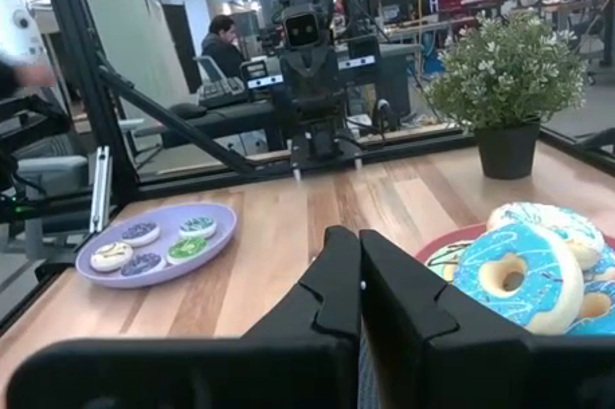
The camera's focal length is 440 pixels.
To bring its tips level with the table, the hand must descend 20.4 centimeters.
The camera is 26.1 centimeters above the table.
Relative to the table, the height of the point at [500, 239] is 9.5 centimeters.
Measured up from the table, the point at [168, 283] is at 0.0 centimeters.
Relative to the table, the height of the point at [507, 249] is 9.2 centimeters.
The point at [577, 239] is 8.5 centimeters above the table.
